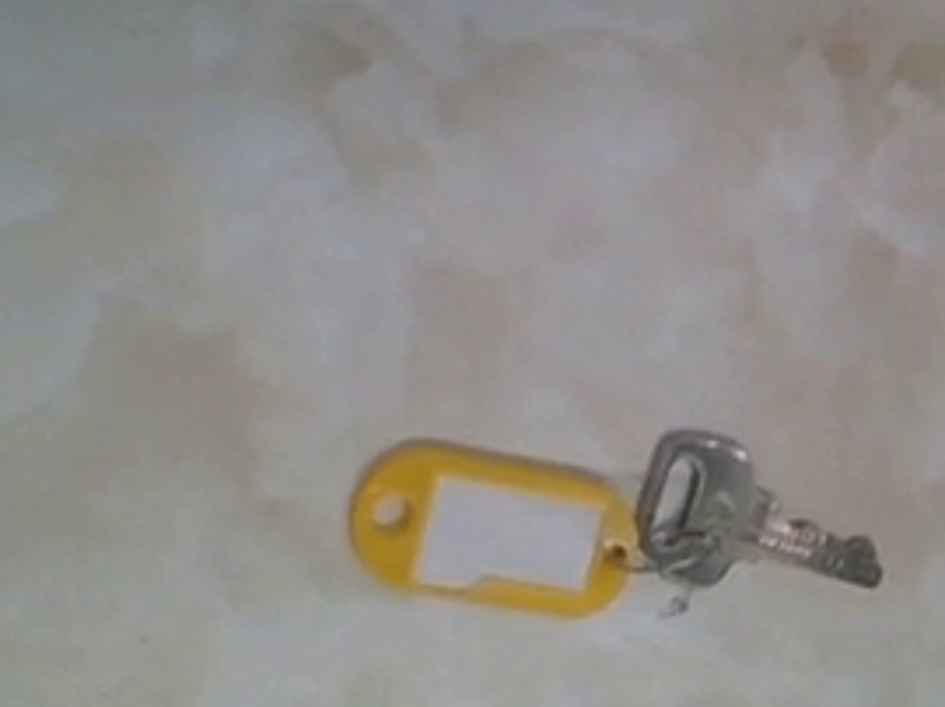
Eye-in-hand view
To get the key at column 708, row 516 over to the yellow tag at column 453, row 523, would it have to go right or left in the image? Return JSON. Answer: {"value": "left"}
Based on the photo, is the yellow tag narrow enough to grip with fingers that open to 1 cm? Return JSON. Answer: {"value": false}
